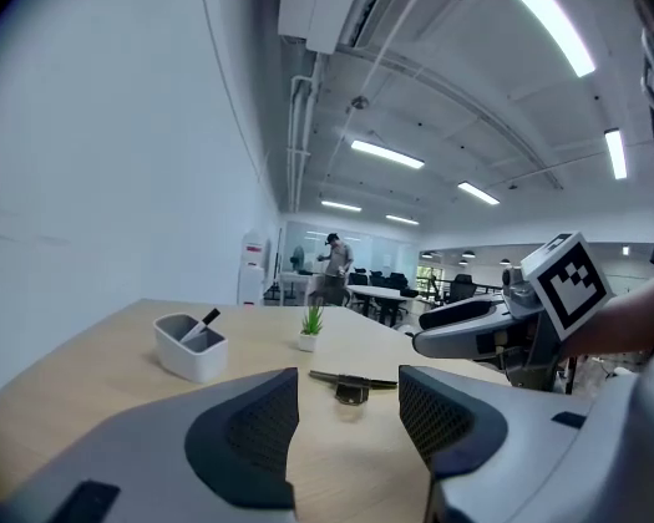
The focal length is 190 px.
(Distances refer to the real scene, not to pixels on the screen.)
What's the distance between the spot at column 222, row 130 and the spot at column 325, row 177? Round it.
Answer:
around 4.3m
From the camera, how far is the spot at column 273, row 130? Round it.
Answer:
around 2.9m
Report the depth value at the spot at column 385, row 145. Round it.
Answer:
around 3.6m
Give me the depth of the spot at column 398, row 107. Round it.
Answer:
around 2.5m
